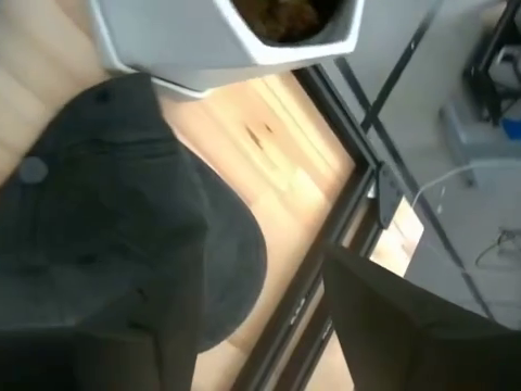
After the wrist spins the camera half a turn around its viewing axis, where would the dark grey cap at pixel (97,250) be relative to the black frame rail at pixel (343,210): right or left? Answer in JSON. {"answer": "right"}
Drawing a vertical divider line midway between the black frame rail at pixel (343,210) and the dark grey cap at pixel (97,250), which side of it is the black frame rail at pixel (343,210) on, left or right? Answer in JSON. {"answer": "right"}
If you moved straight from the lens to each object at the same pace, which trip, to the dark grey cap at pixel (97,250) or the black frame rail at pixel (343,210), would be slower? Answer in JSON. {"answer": "the black frame rail"}
